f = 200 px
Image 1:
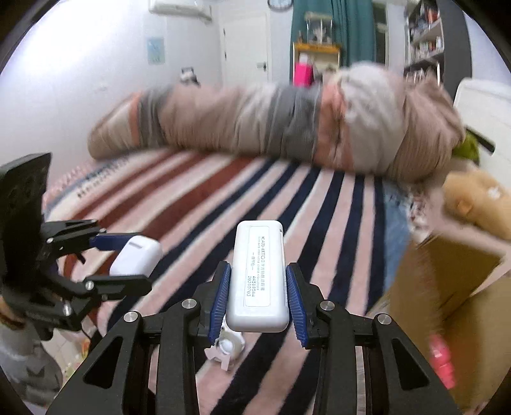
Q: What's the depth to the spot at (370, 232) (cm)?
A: 36.2
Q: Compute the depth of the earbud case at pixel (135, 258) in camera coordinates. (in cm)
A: 13.9
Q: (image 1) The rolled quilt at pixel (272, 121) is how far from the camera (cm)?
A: 52.6
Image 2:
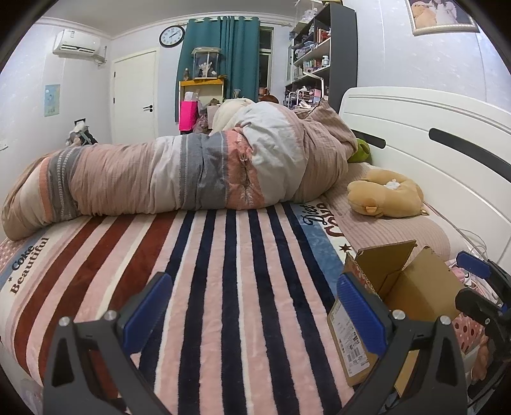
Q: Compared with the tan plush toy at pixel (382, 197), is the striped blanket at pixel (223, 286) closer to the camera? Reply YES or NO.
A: YES
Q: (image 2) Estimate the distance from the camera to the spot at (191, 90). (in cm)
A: 227.1
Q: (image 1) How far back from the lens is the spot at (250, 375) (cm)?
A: 17.9
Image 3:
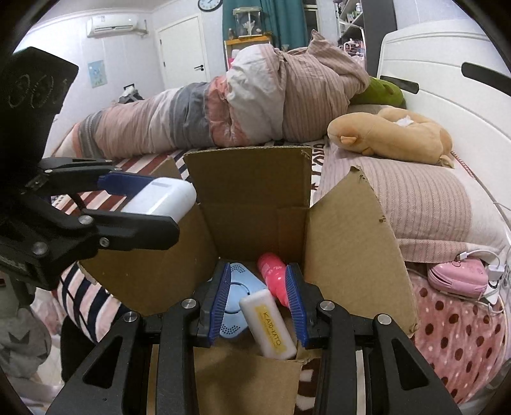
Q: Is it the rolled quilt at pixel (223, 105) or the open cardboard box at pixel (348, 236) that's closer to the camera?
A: open cardboard box
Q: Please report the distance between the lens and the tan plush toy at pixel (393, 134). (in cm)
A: 30.4
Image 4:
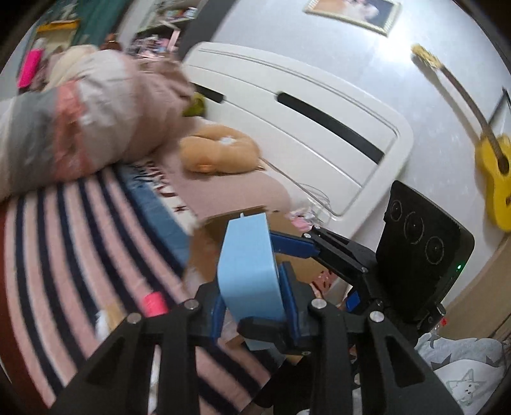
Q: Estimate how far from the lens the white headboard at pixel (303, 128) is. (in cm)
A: 74.2
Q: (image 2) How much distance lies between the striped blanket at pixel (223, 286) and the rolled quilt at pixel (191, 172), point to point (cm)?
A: 35.5
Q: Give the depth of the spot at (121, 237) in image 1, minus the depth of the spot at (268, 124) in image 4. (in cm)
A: -65.3
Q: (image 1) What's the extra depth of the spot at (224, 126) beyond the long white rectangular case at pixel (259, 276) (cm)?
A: 46.1
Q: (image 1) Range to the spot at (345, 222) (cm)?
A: 38.7
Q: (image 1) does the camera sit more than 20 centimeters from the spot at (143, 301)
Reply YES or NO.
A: YES
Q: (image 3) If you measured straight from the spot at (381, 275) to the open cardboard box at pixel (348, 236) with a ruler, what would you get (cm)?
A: 4.5
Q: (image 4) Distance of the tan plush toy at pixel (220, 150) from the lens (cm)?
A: 56.2
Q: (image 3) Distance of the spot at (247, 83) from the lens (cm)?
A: 46.2
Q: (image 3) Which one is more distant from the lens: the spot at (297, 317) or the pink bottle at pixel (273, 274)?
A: pink bottle at pixel (273, 274)
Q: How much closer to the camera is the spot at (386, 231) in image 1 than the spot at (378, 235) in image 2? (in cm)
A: 8.0
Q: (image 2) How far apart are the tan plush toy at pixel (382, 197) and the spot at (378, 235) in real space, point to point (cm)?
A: 12.7
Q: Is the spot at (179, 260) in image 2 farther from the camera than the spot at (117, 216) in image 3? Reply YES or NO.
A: YES
